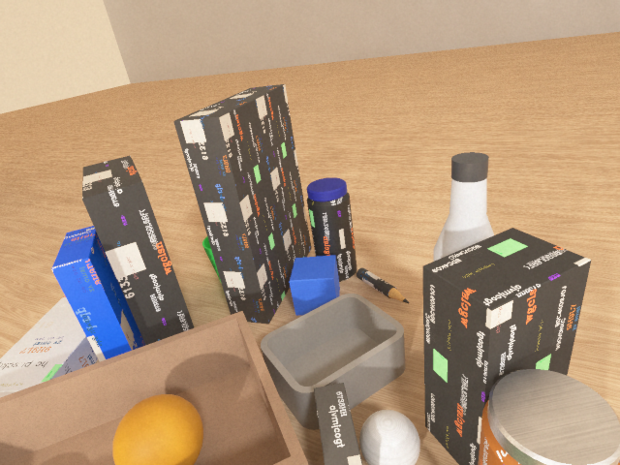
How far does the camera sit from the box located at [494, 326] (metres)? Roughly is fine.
About 0.25 metres.
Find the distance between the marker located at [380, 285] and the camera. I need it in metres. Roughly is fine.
About 0.56 metres.
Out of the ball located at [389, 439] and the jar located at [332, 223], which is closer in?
The ball.
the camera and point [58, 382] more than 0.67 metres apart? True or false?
False.
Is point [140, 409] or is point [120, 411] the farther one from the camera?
Point [120, 411].
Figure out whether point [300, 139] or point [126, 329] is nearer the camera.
Point [126, 329].
